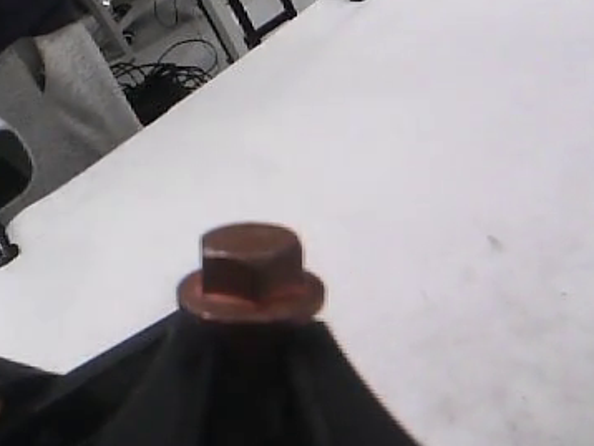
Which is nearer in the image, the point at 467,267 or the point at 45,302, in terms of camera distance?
the point at 467,267

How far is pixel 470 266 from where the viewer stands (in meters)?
0.45

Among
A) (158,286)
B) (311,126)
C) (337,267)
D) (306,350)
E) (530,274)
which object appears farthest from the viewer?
(311,126)

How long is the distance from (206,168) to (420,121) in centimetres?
17.2

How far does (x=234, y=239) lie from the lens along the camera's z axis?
0.381 feet

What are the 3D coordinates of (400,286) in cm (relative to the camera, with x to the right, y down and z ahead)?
(5.7, 3.4, 45.6)

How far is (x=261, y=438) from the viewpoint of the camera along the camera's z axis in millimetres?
122

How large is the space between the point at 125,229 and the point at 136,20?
2.53 meters

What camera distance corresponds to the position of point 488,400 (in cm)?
38.1

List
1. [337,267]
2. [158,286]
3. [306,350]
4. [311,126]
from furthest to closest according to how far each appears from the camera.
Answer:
[311,126], [158,286], [337,267], [306,350]

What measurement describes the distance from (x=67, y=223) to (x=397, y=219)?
0.29 m

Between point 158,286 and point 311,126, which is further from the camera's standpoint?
point 311,126

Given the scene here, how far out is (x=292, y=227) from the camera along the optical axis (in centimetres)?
53.3

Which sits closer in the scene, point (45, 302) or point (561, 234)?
point (561, 234)

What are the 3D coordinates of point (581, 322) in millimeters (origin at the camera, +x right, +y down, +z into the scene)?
(131, 45, 392)

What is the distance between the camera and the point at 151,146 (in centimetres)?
70.0

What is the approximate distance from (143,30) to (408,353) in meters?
2.63

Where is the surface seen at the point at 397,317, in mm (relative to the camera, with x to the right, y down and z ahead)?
(53, 49, 439)

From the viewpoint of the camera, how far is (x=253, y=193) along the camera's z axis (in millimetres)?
581

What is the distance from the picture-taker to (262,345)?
11.2cm

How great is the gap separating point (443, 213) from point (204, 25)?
230.0 centimetres

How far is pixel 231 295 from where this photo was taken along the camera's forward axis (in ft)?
0.37

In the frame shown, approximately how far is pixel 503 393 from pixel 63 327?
302 millimetres
